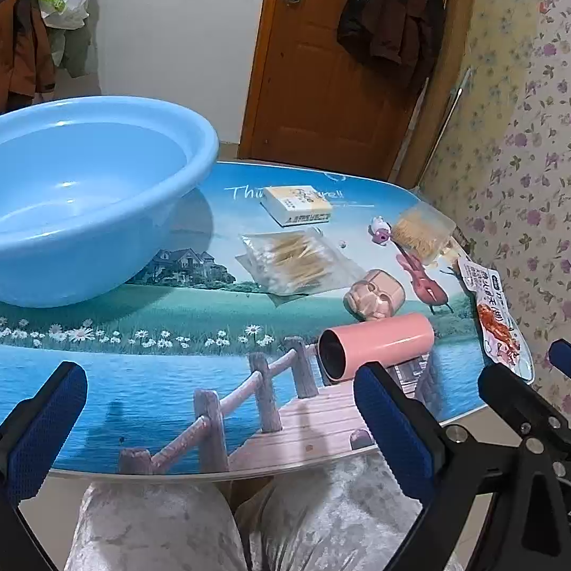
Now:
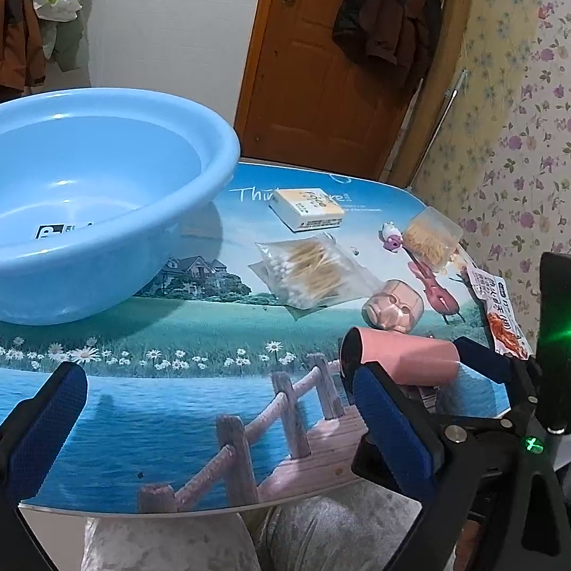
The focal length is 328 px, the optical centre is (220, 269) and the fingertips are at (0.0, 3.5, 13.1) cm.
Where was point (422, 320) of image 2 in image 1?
[404, 309]
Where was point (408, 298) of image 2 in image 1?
[387, 287]
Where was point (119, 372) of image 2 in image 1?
[110, 349]
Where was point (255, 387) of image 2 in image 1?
[233, 365]
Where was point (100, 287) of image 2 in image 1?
[95, 271]
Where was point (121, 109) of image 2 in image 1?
[118, 115]
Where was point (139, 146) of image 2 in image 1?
[135, 148]
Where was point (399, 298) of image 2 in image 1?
[378, 286]
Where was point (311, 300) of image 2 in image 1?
[290, 288]
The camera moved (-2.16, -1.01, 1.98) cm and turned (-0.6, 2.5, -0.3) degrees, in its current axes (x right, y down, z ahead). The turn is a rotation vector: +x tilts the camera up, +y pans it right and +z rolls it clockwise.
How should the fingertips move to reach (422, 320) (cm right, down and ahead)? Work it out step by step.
Same point in image 1: (404, 309)
Lens distortion: too large to triangulate
Estimated depth: about 24.4 cm
Right of the camera: about 17.7 cm
Down from the camera: about 4.5 cm
From the fingertips = (right, down, depth) - fingertips = (17.7, 4.5, 24.4) - (0.0, 3.5, 13.1) = (17.7, 1.0, 11.3) cm
Would closing now pinch that exact spot? no
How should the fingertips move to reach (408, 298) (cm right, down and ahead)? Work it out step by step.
Same point in image 1: (387, 287)
Lens distortion: too large to triangulate
Estimated depth: about 22.1 cm
Right of the camera: about 14.4 cm
Down from the camera: about 2.2 cm
From the fingertips = (right, down, depth) - fingertips = (14.4, 2.2, 22.1) - (0.0, 3.5, 13.1) = (14.4, -1.3, 9.0) cm
Would closing now pinch that exact spot? no
